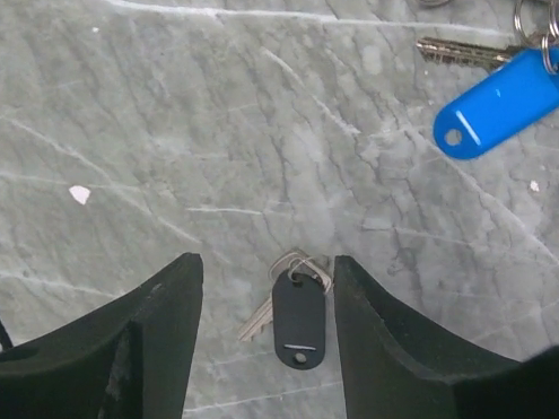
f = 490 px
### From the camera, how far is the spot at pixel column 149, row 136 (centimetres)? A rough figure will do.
Approximately 20cm.

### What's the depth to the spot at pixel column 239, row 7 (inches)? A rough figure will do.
Roughly 7in from the viewpoint.

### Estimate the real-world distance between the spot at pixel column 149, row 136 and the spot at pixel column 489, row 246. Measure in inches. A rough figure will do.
It's about 5in.

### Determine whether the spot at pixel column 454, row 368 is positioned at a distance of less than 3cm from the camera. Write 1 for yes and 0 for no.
0

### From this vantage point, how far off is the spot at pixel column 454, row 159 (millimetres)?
The depth is 177mm.

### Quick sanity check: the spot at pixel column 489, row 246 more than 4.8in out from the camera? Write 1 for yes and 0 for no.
1

